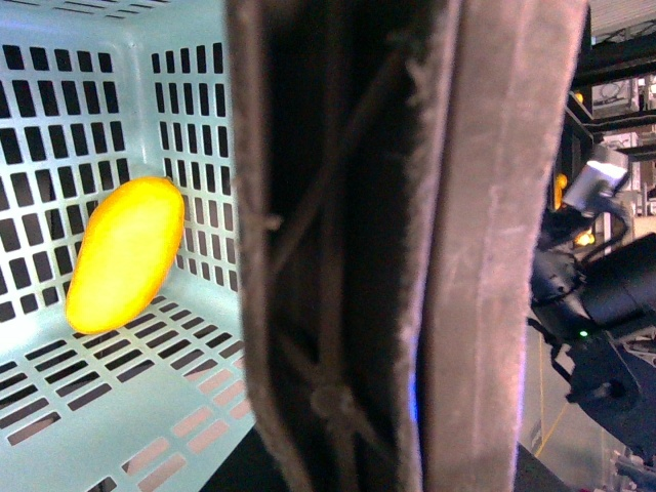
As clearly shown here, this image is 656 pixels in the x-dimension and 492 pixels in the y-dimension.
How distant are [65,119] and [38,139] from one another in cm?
2.2

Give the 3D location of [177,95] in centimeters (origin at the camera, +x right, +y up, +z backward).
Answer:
(-10.6, 11.0, -28.8)

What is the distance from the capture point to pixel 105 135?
0.294 m

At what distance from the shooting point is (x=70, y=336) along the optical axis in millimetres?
294

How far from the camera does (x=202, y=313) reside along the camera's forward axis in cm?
32.1

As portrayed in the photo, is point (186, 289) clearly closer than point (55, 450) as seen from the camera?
No

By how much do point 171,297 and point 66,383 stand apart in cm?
10.0

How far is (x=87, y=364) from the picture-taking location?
27.2 cm

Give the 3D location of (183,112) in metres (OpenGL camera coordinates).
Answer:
(-0.102, 0.099, -0.288)

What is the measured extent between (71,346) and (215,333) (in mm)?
99

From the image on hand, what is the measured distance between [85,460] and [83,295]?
0.114 meters

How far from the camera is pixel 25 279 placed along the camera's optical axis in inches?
10.81

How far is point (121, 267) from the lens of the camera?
283 mm

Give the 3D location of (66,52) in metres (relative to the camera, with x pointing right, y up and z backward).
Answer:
(-0.169, 0.129, -0.262)

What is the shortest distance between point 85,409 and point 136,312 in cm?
8.3

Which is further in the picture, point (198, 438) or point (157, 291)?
point (157, 291)

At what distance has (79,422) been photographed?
0.757 ft

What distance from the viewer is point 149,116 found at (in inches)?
12.04

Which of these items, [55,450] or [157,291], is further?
[157,291]

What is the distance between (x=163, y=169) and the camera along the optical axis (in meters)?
0.319

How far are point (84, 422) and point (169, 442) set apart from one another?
5.6 cm
